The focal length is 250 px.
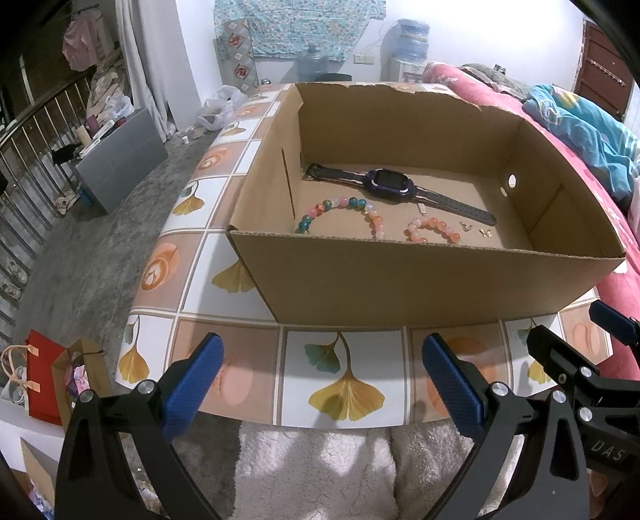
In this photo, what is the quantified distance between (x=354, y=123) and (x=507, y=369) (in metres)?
0.294

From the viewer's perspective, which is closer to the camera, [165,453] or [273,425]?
[165,453]

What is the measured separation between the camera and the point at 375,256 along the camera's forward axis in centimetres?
10.1

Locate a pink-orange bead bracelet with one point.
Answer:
[432,230]

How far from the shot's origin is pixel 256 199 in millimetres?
125

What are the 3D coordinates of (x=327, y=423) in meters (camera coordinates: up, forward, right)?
(-0.108, 0.150, 0.005)

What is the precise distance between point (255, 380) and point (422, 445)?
0.136 meters

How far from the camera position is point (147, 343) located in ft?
0.586

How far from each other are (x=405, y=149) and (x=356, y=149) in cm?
6.1

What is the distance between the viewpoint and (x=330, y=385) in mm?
164

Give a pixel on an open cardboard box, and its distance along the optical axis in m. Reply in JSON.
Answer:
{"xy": [400, 288], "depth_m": 0.125}

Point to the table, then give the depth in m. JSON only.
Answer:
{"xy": [343, 376], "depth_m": 0.167}

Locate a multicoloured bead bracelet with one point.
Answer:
[340,210]

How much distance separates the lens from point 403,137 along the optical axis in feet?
0.828

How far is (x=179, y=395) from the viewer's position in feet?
0.214

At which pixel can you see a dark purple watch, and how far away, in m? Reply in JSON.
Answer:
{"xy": [390, 185], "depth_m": 0.248}

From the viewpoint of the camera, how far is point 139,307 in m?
0.199

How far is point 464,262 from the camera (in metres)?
0.098

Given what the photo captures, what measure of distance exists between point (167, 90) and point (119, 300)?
4.745 ft

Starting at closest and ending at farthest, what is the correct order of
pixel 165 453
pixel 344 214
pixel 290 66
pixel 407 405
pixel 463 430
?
pixel 165 453 < pixel 463 430 < pixel 407 405 < pixel 344 214 < pixel 290 66

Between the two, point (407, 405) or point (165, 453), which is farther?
point (407, 405)

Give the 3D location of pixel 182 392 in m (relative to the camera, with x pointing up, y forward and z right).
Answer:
(-0.042, 0.068, -0.047)
